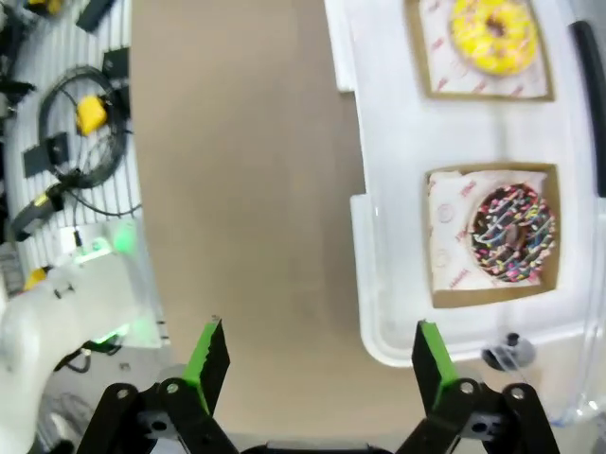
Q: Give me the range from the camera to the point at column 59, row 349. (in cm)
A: Estimated at 36.3 cm.
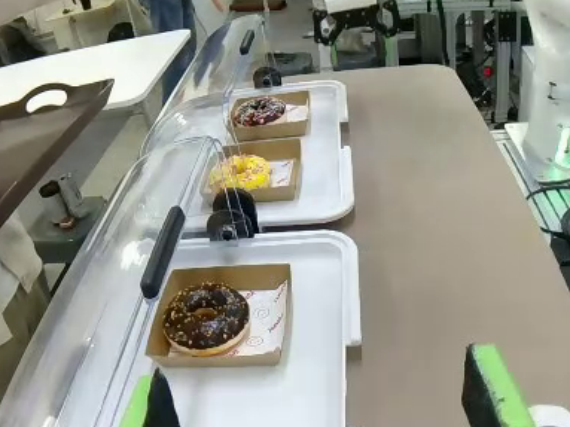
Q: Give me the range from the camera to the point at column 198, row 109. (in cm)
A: Estimated at 62.7 cm.
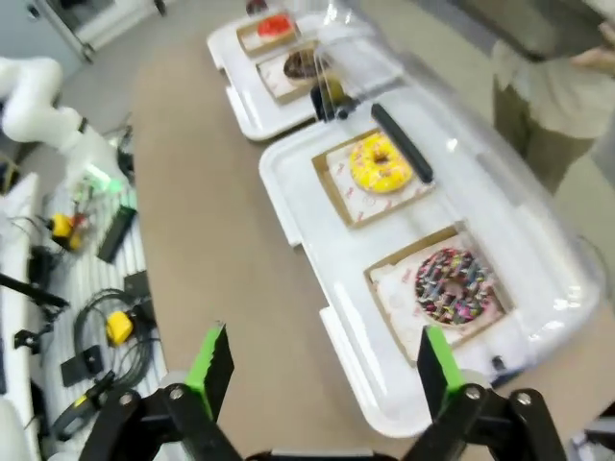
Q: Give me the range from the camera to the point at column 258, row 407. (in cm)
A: Estimated at 41.0 cm.
